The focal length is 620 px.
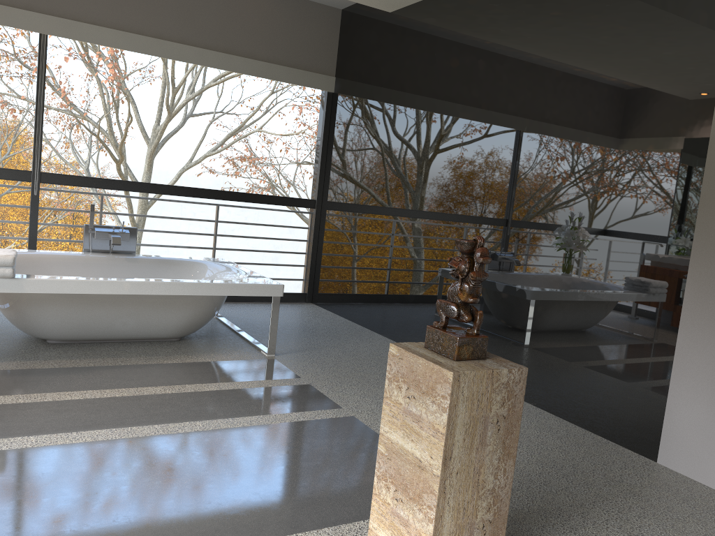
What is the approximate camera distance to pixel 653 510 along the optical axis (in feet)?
8.39

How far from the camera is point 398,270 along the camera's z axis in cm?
514

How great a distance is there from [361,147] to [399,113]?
2.10 ft

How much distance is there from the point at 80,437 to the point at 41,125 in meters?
3.34

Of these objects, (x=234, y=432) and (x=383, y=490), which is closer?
(x=383, y=490)

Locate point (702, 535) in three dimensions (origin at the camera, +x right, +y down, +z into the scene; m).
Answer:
(1.33, 1.06, 2.39)

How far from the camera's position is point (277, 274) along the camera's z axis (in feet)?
26.9

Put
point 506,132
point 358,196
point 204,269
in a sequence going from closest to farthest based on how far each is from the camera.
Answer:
point 506,132 → point 204,269 → point 358,196

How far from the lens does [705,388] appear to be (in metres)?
2.89

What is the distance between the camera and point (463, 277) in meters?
1.88

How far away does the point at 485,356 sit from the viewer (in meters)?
1.90

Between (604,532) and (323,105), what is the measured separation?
9482 mm

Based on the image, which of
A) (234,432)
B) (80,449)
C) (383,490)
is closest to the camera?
(383,490)

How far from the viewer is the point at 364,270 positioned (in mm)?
5608

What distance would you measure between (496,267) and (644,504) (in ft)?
6.02

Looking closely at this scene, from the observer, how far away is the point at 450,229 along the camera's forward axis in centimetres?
458

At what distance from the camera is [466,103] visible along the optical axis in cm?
447

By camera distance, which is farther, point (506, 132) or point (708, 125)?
point (506, 132)

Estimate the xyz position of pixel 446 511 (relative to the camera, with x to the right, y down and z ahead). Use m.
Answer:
(0.26, 0.72, 1.78)

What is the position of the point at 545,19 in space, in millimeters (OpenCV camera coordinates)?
(1169, -1504, 3847)

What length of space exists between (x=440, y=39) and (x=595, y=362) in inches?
107

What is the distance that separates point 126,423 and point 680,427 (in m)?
2.63
